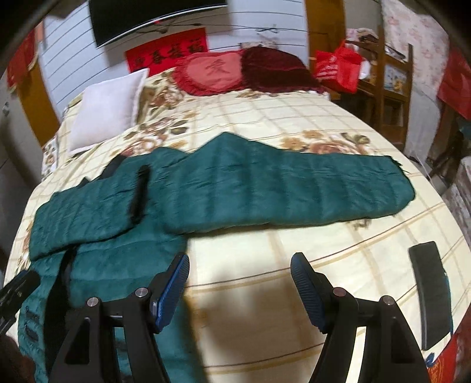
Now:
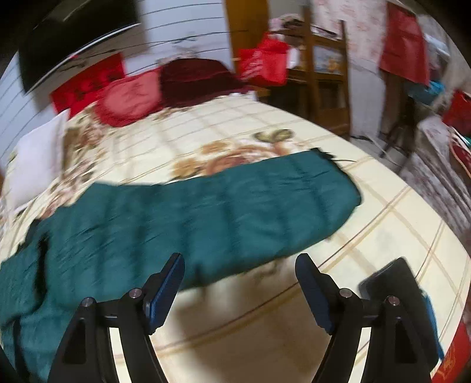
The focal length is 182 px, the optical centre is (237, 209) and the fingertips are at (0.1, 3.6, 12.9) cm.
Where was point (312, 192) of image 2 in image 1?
[387, 182]
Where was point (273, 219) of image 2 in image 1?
[366, 192]
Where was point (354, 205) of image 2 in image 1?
[410, 199]
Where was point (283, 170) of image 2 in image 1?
[370, 164]
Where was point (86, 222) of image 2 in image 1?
[228, 159]
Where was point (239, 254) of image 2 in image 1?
[349, 207]
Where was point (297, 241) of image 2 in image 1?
[379, 209]
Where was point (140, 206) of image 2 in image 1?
[272, 161]
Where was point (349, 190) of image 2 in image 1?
[409, 189]
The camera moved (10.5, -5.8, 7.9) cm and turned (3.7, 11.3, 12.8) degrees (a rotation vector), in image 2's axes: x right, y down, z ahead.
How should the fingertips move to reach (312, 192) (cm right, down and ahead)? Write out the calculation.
Match in image 1: (387, 182)
Lens distortion: too large to triangulate
Depth ~ 19.6 cm
Right of the camera ~ 8.6 cm
Down from the camera ~ -2.0 cm
From the fingertips = (right, down, depth) - fingertips = (8.6, -2.0, 19.6) - (0.1, 3.6, 12.9) = (8.5, -5.6, 6.7) cm
Between the fingers? no
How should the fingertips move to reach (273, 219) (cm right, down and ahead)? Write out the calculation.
Match in image 1: (366, 192)
Lens distortion: too large to triangulate
Depth ~ 18.3 cm
Right of the camera = (x - centre x) * depth / focal length = (273 - 237) * 18.3 / 182 = 3.6 cm
Down from the camera = (y - centre y) * depth / focal length = (219 - 209) * 18.3 / 182 = 1.0 cm
From the fingertips = (right, down, depth) - fingertips = (3.6, 1.0, 18.3) - (0.1, 3.6, 12.9) = (3.5, -2.6, 5.4) cm
Between the fingers? no
